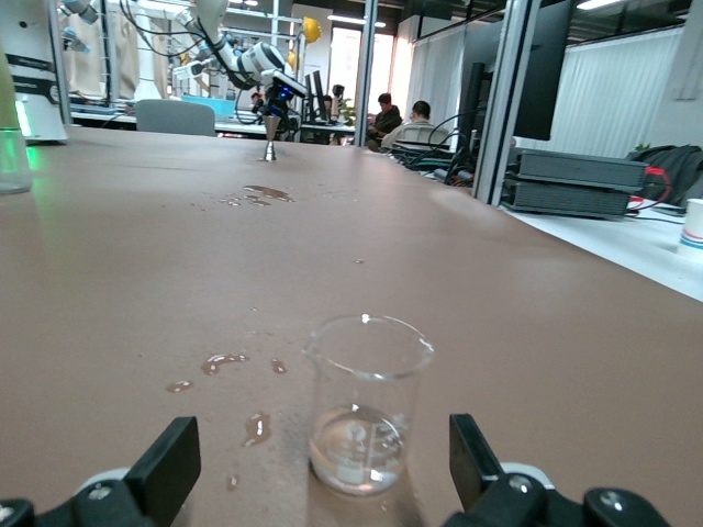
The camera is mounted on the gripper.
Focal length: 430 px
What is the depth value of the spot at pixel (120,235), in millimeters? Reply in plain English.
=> The distance from the camera to the spot at pixel (120,235) is 457 millimeters.
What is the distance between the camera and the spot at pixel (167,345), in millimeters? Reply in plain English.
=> From the viewpoint of this photo, the spot at pixel (167,345) is 267 millimeters away.
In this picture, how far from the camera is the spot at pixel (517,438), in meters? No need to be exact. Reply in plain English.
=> From the lens, the spot at pixel (517,438) is about 0.22 meters away.
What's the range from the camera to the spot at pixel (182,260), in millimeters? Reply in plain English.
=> From the lens, the spot at pixel (182,260) is about 405 millimeters away.
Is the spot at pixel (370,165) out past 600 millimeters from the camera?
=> Yes.
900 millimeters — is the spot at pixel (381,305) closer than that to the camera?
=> Yes.
